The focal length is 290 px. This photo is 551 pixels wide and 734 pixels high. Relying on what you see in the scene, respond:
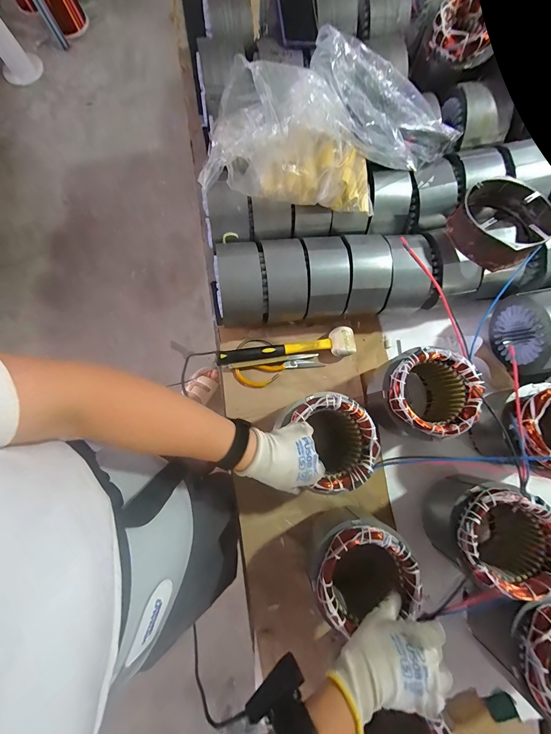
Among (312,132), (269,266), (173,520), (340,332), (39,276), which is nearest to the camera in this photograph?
(173,520)

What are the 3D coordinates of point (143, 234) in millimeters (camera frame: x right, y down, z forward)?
(-763, -768, 1697)

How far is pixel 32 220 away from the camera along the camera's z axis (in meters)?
1.581

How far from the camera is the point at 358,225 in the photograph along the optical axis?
0.579 m

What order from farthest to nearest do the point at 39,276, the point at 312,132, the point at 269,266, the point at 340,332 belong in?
the point at 39,276 → the point at 340,332 → the point at 269,266 → the point at 312,132

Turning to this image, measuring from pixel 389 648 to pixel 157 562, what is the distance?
0.283 m

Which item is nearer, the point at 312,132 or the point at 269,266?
the point at 312,132

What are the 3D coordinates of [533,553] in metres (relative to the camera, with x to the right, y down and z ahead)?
(0.383, 0.277, 0.435)

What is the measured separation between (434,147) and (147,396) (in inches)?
26.55

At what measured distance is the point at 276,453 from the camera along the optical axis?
378 millimetres

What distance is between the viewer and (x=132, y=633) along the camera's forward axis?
29.1cm

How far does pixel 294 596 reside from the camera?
51.8 centimetres

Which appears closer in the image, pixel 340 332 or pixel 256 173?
pixel 256 173

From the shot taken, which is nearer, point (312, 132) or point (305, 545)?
point (312, 132)

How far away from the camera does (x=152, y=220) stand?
66.91 inches

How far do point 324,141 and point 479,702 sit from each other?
92.8 cm

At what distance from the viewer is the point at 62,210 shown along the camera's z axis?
159.2cm

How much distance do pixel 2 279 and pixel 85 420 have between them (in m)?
1.933

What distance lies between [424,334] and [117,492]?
25.12 inches

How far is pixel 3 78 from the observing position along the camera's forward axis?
1.726 m

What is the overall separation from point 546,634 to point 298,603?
1.130ft

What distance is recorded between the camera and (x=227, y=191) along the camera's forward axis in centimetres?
51.1

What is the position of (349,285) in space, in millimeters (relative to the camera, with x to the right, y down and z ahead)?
(134, -147, 529)
